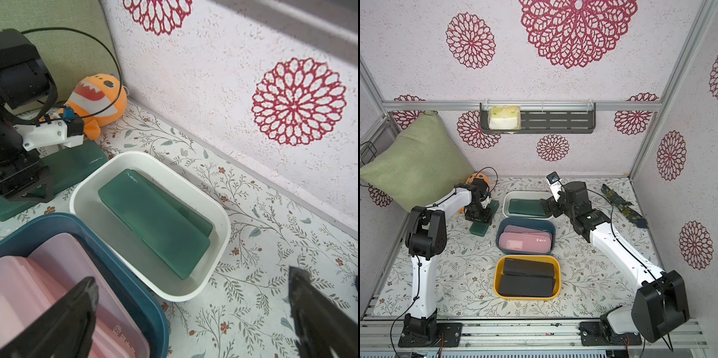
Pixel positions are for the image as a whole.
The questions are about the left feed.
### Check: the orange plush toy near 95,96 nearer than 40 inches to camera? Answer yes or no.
Yes

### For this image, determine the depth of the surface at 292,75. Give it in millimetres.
~358 millimetres

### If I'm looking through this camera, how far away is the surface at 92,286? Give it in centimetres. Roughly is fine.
~10 centimetres

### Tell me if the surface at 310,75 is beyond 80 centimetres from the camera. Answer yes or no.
No

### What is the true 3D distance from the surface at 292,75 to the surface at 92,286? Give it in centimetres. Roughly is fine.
~43 centimetres

